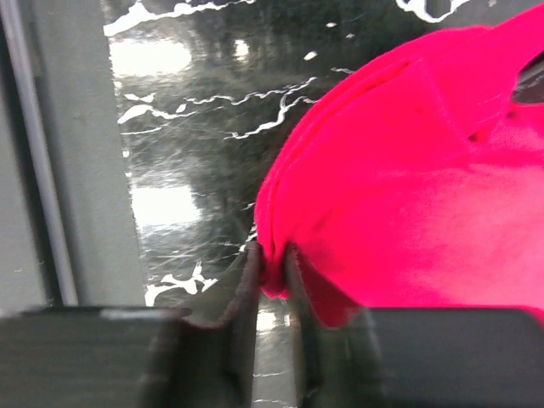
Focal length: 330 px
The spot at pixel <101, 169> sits 0.140 m from the camera.
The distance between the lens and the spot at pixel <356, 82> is 0.135 m.
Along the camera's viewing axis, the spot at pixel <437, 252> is 0.151 m out.
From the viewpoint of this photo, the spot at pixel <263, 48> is 0.138 m away.
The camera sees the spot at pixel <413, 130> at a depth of 0.133 m.
